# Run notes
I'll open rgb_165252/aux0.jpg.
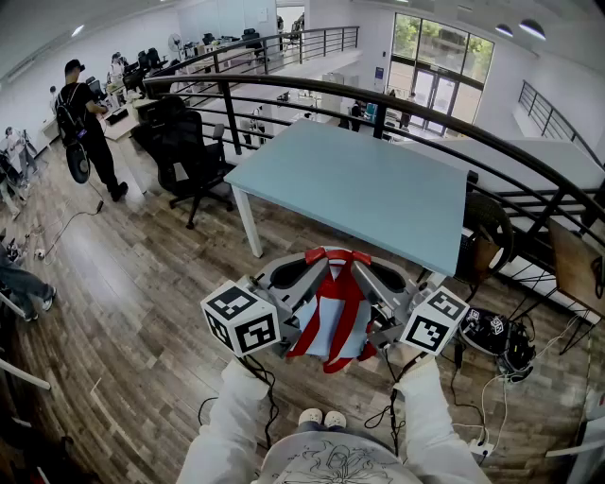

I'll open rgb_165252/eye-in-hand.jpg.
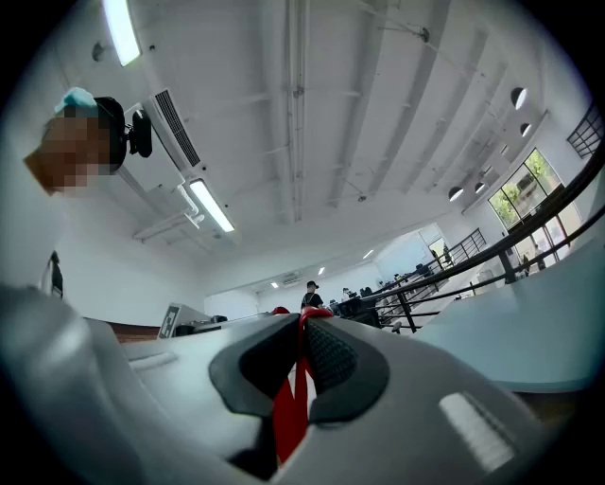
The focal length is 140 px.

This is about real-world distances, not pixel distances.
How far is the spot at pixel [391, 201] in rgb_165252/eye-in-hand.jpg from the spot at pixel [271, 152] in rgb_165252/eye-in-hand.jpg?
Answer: 4.53 meters
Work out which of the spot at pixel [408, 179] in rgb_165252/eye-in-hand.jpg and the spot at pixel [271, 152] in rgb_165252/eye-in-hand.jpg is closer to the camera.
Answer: The spot at pixel [271, 152] in rgb_165252/eye-in-hand.jpg
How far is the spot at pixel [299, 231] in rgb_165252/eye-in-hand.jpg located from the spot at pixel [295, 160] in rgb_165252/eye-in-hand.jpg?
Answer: 2.04 meters
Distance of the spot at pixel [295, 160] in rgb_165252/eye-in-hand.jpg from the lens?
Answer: 2.35 meters
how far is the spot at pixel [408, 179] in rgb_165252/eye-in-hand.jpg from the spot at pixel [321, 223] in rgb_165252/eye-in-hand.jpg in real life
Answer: 3.83 meters
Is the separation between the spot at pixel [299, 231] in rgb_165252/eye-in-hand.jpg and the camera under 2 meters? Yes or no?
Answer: No
